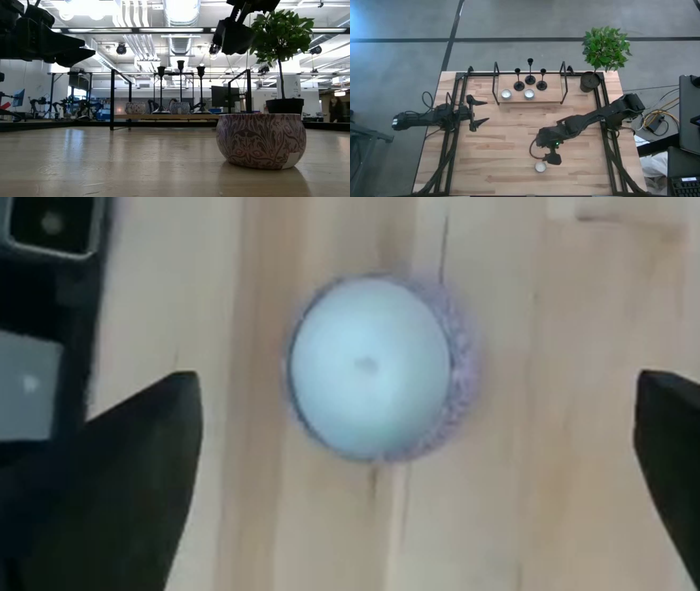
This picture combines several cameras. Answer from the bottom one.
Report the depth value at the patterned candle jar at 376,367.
approx. 21.5 cm
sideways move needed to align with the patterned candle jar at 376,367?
left by 0.8 cm
